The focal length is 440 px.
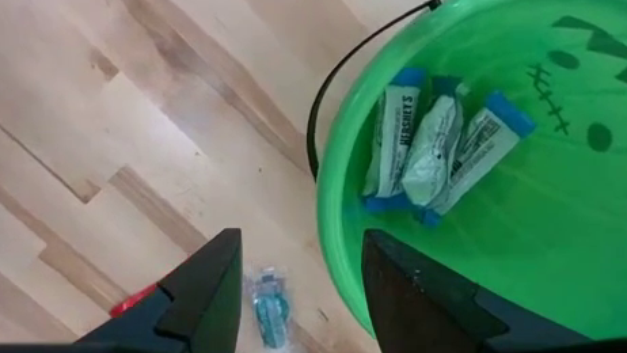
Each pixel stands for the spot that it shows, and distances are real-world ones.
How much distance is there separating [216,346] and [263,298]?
0.25m

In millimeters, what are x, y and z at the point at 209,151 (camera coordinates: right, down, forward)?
(-71, -17, 294)

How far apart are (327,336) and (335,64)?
0.654 ft

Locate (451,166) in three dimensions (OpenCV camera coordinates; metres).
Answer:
(0.083, -0.006, 0.277)

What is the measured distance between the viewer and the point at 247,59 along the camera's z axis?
0.923ft

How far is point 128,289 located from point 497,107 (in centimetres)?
28.0

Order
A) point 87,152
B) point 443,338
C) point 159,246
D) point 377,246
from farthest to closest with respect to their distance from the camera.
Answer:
point 159,246 → point 87,152 → point 377,246 → point 443,338

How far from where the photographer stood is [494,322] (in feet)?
0.21

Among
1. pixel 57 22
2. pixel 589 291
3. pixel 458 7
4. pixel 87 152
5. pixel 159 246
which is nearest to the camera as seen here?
pixel 458 7

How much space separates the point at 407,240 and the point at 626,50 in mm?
148

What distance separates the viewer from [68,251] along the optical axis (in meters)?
0.30

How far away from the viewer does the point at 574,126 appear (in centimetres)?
25.1

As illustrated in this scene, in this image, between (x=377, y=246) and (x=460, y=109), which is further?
(x=460, y=109)

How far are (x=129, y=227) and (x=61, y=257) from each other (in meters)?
0.06

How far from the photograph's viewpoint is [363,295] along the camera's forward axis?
7.13 inches

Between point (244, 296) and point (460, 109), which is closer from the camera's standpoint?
point (460, 109)

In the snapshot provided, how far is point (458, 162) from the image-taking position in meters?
0.28

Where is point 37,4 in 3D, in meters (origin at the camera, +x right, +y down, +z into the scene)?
(-0.174, -0.108, 0.262)

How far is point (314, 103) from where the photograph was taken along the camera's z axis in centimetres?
29.2

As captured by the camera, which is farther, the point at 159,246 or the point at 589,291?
the point at 159,246

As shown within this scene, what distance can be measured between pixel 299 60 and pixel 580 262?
192mm

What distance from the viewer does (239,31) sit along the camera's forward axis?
277 millimetres

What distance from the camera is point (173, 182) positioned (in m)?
0.30
